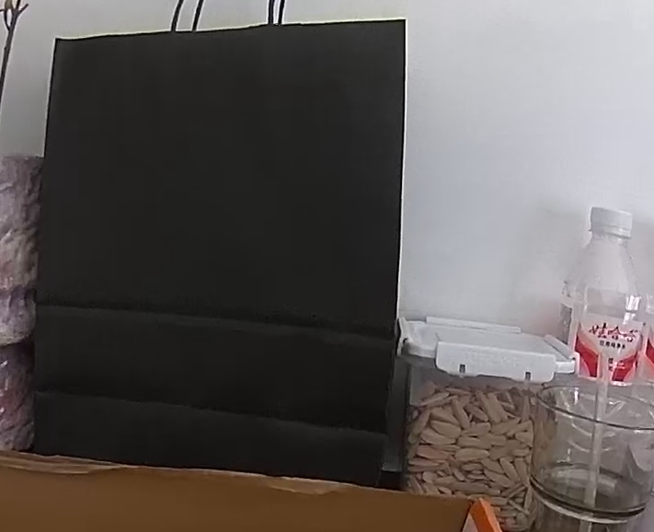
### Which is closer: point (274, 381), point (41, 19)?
Looks like point (274, 381).

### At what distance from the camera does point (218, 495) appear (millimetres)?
Close to 318 mm.

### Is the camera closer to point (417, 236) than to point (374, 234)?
No

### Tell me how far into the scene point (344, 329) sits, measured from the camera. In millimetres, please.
Point (344, 329) sits about 432 mm away.

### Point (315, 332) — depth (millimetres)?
Point (315, 332) sits about 436 mm away.

